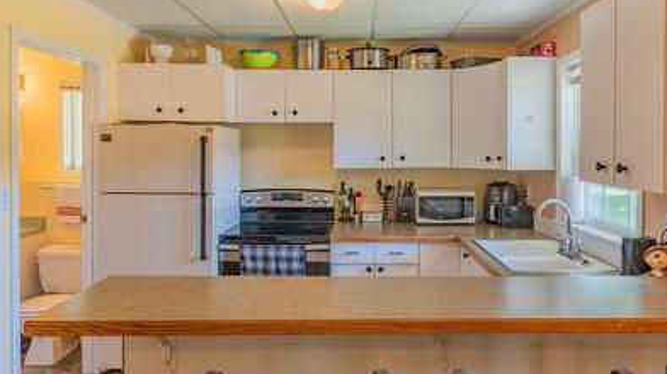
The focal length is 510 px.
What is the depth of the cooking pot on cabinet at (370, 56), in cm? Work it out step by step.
Edges: (345, 55), (390, 55)
Real span ≈ 32.9 cm
Apparent span = 390 - 345 = 45 px
Distance from the camera = focal length × real span / apparent span = 510 × 32.9 / 45 = 372.9 cm
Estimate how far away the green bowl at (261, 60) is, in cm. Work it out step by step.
Edges: (239, 57), (279, 57)
Real span ≈ 30.0 cm
Apparent span = 279 - 239 = 40 px
Distance from the camera = focal length × real span / apparent span = 510 × 30.0 / 40 = 382.5 cm
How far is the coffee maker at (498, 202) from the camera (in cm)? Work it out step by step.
Edges: (497, 180), (497, 224)
Real span ≈ 33.0 cm
Apparent span = 224 - 180 = 44 px
Distance from the camera = focal length × real span / apparent span = 510 × 33.0 / 44 = 382.5 cm
